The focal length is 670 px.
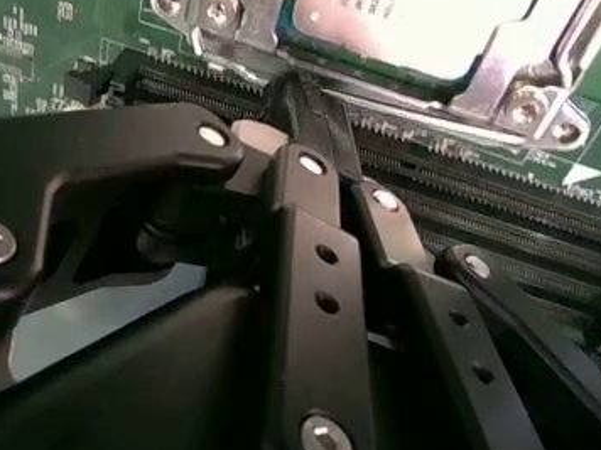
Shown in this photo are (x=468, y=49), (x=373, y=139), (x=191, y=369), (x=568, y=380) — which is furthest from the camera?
(x=373, y=139)

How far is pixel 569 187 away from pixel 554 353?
66 millimetres

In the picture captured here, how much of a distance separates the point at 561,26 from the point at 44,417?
0.386 feet

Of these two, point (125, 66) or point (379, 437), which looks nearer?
point (379, 437)

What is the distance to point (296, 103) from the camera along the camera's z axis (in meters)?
0.144

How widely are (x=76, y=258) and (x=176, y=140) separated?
0.024 metres

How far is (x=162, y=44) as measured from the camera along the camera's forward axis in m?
0.157

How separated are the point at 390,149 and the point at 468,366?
0.272ft

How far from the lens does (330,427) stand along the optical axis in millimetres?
69

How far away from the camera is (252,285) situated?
9.5 cm

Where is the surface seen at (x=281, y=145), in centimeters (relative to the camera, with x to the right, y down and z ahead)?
(-0.4, -1.6, 13.2)

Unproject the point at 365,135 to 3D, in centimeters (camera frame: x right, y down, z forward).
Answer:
(1.6, -2.2, 16.2)

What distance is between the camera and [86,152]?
9.2 cm

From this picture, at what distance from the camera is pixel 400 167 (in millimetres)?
166

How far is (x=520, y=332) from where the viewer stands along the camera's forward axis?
0.371ft

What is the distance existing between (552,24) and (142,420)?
0.358ft

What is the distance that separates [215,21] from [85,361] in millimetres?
95

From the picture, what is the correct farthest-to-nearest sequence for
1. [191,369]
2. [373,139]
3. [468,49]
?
[373,139] > [468,49] > [191,369]

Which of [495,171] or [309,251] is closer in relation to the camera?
[309,251]

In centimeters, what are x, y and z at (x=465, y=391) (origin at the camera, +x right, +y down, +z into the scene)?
(2.0, 2.0, 8.3)

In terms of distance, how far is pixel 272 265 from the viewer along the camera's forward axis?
0.301 feet

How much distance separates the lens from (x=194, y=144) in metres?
0.108

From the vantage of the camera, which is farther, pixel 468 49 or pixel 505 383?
pixel 468 49
